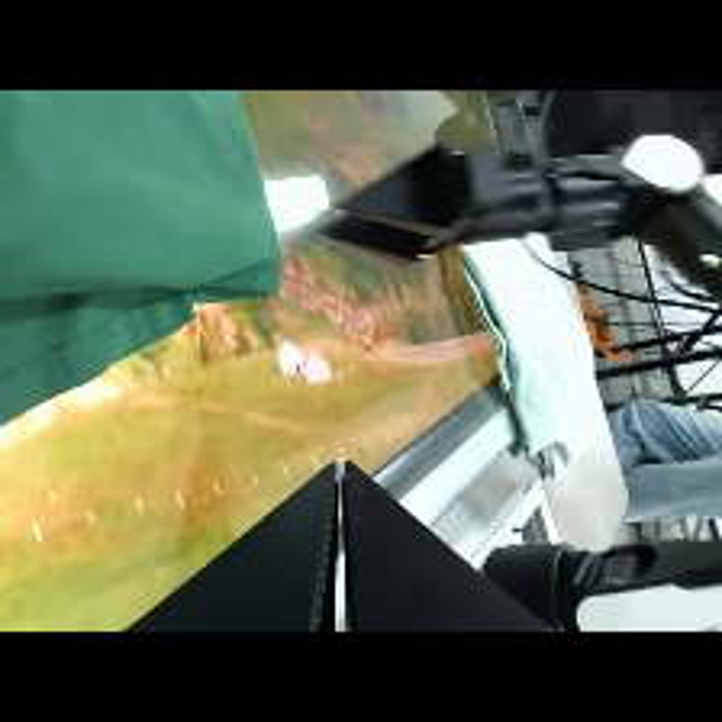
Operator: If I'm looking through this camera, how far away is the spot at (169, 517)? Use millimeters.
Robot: 463 millimetres
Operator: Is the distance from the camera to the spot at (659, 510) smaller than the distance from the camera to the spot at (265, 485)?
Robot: no
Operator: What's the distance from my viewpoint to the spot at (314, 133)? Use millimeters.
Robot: 657 millimetres
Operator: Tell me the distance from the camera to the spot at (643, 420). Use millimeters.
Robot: 2492 millimetres
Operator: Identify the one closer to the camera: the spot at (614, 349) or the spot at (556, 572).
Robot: the spot at (556, 572)
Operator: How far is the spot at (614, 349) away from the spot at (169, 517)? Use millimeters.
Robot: 3025 millimetres
